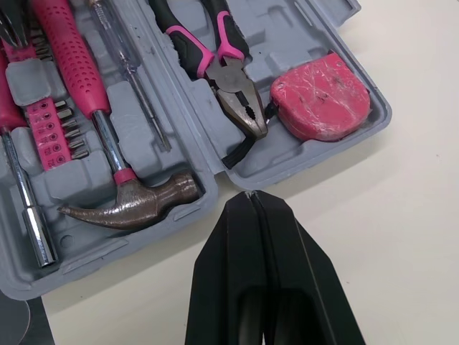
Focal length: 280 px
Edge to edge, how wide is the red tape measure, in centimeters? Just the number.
5.7

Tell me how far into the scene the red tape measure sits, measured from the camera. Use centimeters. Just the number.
17.9

